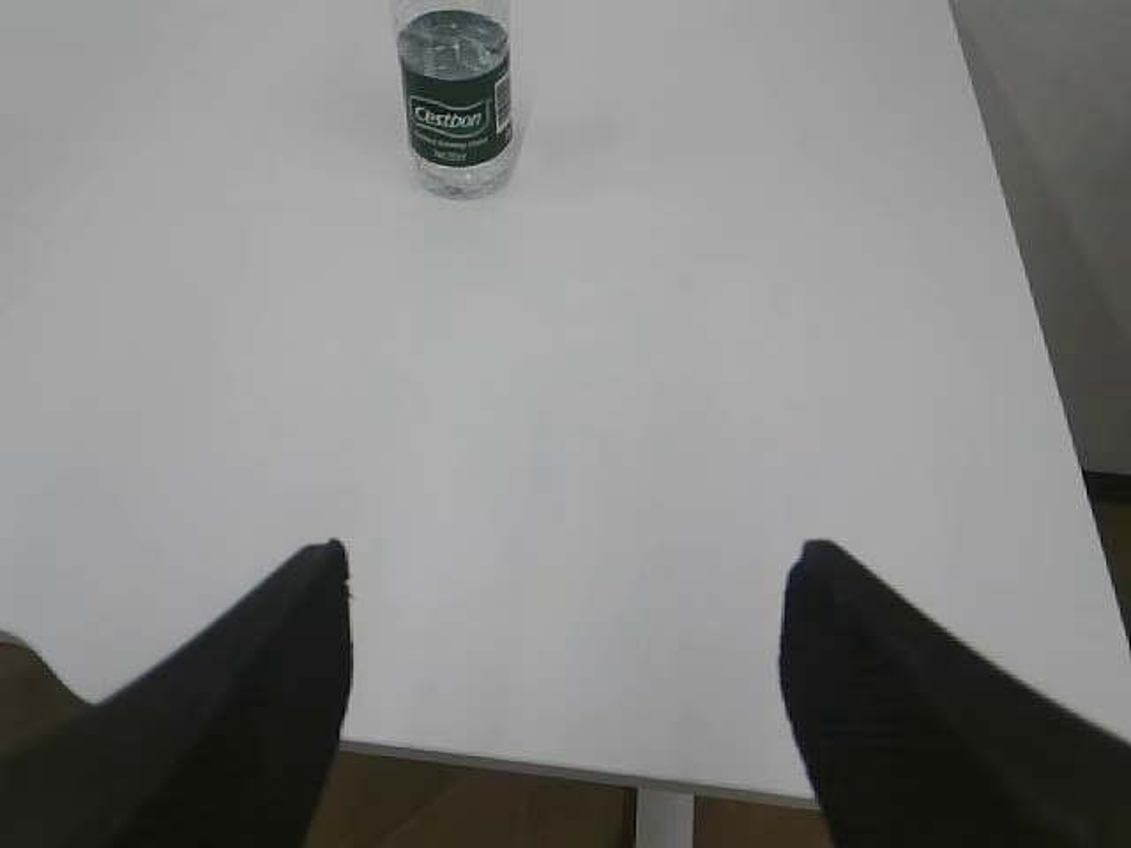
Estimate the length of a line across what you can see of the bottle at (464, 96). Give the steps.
Physical span ≈ 5.7 cm
Opposite edges: (404, 102), (513, 92)
Span in pixels = √((513 - 404)² + (102 - 92)²) = 109 px
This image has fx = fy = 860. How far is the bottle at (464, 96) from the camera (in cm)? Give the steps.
Depth = focal length × physical span / span in pixels = 860 × 5.7 / 109 = 45.0 cm
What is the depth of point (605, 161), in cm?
51.9
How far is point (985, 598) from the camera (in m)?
0.36
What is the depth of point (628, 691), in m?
0.33
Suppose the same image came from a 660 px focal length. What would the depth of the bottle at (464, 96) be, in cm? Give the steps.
Depth = focal length × physical span / span in pixels = 660 × 5.7 / 109 = 34.5 cm
